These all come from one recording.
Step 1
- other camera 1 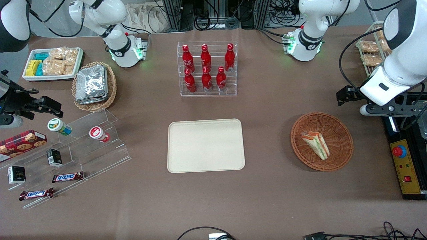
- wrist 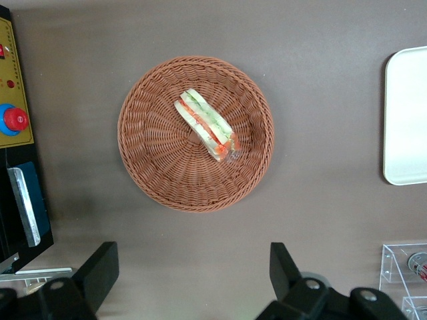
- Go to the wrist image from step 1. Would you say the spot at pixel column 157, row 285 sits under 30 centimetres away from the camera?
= no
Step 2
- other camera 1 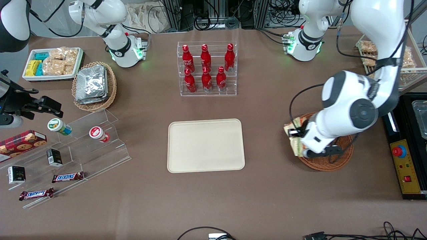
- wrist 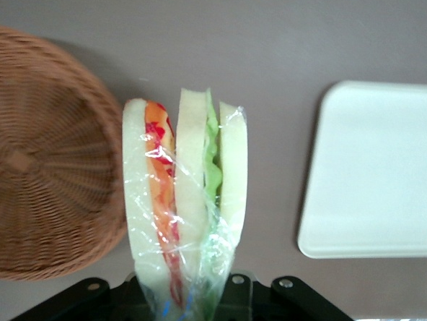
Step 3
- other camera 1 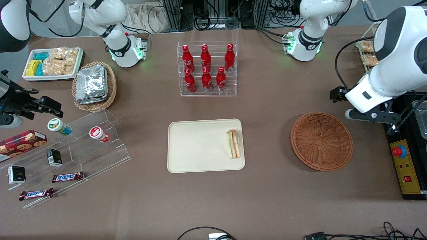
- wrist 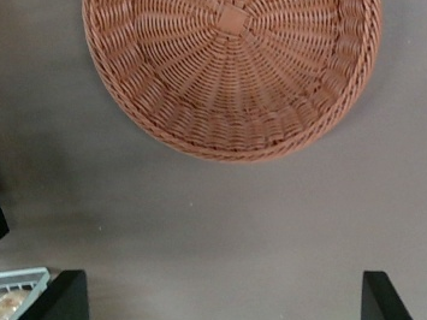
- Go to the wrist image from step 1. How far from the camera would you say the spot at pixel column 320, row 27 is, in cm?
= 48.0
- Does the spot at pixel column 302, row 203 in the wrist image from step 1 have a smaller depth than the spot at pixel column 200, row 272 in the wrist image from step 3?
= yes
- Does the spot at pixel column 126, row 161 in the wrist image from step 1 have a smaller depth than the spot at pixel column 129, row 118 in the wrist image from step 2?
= no
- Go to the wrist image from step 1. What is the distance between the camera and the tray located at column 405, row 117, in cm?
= 50.7
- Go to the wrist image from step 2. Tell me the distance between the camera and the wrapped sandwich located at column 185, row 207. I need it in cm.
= 10.5
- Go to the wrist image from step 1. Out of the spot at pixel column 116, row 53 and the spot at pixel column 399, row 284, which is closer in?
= spot at pixel column 116, row 53
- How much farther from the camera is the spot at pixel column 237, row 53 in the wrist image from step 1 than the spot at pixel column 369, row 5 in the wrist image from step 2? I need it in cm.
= 15.9
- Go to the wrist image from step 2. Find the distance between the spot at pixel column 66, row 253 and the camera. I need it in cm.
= 36.0
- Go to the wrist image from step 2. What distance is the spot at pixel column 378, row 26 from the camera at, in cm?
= 34.5
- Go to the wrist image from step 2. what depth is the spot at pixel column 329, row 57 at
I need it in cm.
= 35.1
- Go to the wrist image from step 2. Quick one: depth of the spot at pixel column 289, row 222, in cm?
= 42.2
